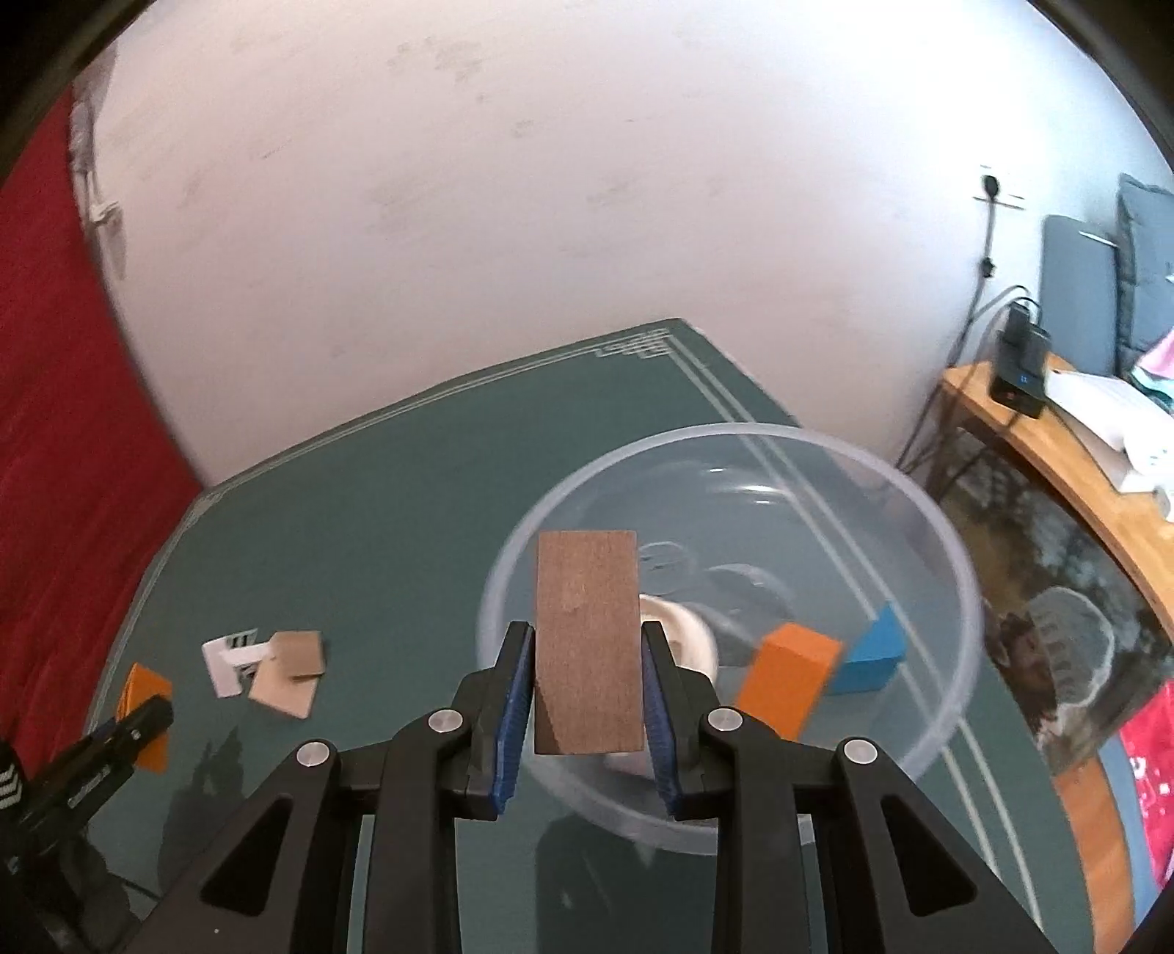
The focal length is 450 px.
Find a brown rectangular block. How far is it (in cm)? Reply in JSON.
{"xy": [588, 646], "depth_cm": 10.7}
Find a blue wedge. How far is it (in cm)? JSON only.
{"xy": [874, 654], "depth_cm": 14.0}
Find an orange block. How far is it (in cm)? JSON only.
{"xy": [789, 679], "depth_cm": 15.2}
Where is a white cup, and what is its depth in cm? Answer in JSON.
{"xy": [687, 632], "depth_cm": 17.1}
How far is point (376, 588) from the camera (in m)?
0.278
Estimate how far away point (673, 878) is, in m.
0.125
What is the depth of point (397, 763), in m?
0.062
